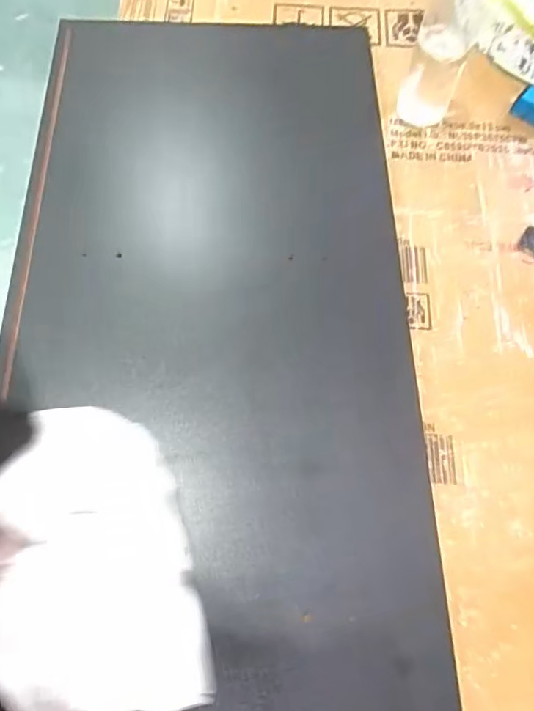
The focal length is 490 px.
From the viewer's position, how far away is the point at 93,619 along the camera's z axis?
1.007 ft

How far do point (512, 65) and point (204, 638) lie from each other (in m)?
0.642

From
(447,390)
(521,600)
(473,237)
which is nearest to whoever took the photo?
(521,600)

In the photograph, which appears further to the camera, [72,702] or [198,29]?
[198,29]

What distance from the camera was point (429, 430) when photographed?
0.422 m

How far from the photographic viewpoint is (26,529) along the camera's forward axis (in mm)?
303

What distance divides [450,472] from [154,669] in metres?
0.272

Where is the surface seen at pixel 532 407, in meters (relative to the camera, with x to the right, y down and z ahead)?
(0.227, 0.046, 0.429)

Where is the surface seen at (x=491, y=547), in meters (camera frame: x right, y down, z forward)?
(0.175, 0.152, 0.379)

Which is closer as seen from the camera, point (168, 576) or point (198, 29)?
point (168, 576)

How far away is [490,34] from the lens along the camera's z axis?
57.1cm

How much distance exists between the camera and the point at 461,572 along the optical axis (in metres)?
0.370

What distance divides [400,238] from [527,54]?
0.254 m

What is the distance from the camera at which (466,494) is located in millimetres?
398

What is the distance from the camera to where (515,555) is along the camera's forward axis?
378mm

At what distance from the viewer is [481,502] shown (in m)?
0.396

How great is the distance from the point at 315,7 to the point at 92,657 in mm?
697

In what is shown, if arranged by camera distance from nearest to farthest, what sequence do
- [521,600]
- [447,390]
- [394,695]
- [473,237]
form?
1. [394,695]
2. [521,600]
3. [447,390]
4. [473,237]

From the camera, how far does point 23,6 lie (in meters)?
1.773

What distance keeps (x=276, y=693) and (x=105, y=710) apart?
0.374 feet

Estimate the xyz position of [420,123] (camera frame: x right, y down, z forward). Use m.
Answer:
(0.162, -0.244, 0.550)

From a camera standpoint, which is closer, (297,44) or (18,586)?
(18,586)

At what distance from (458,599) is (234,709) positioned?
18.2cm
